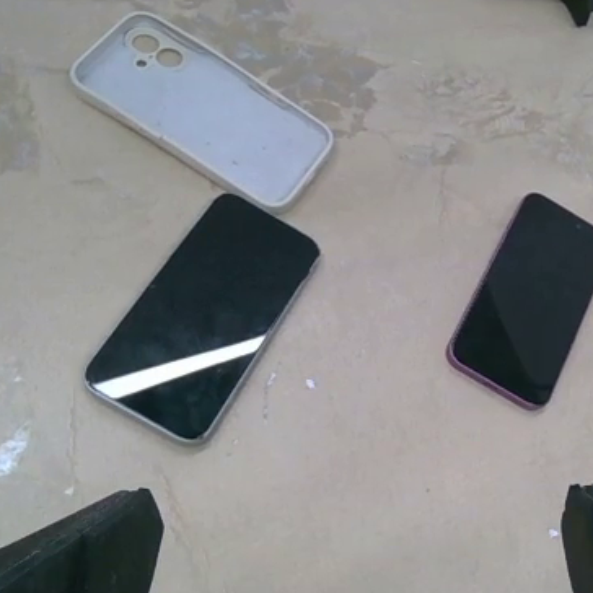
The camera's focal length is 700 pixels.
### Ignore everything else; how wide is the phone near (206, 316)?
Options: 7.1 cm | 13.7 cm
7.1 cm

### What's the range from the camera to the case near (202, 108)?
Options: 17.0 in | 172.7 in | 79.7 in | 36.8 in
17.0 in

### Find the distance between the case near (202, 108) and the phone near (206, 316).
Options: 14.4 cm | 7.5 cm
14.4 cm

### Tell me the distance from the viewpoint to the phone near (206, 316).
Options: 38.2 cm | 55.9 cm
38.2 cm

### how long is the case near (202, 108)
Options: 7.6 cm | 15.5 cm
15.5 cm

